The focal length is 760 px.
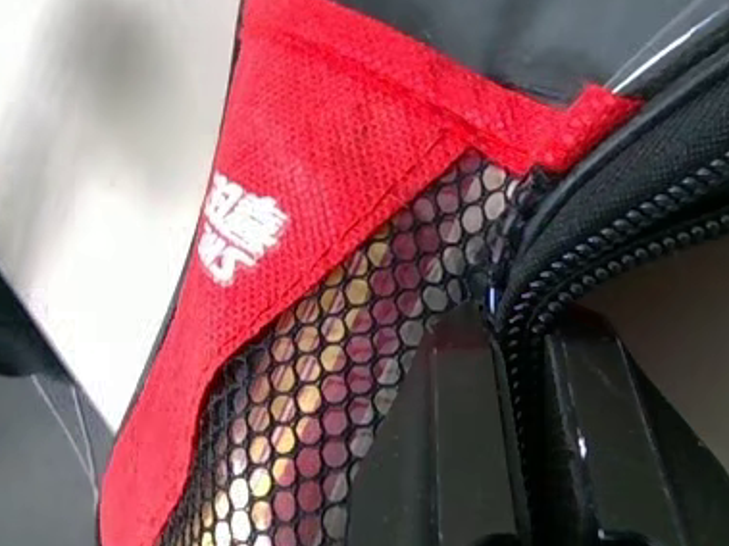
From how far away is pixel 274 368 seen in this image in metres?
0.107

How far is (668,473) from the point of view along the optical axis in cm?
6.4

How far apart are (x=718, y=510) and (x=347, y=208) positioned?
0.060m

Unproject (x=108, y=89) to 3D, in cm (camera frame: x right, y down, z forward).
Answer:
(-8.3, -6.0, 25.3)

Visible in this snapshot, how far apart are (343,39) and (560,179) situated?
0.145 ft

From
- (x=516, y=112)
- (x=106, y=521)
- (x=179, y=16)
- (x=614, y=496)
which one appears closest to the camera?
(x=614, y=496)

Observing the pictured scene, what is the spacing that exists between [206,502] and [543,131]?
0.227ft

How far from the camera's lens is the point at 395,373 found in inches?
3.76

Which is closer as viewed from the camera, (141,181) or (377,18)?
(377,18)

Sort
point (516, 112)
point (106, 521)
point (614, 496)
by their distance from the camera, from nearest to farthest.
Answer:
point (614, 496)
point (516, 112)
point (106, 521)

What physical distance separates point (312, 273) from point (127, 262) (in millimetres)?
138

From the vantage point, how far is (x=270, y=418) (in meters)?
0.104

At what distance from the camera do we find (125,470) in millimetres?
143

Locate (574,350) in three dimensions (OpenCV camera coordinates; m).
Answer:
(0.021, 0.008, 0.075)

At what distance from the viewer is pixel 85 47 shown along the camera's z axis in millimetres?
269

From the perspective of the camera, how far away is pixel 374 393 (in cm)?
9.7

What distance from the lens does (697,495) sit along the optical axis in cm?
6.3

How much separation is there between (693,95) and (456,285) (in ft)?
0.118

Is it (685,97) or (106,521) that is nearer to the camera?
(685,97)

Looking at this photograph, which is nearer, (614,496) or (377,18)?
(614,496)

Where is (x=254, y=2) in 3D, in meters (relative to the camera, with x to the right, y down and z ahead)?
(-0.018, -0.045, 0.127)

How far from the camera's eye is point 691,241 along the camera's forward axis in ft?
0.251
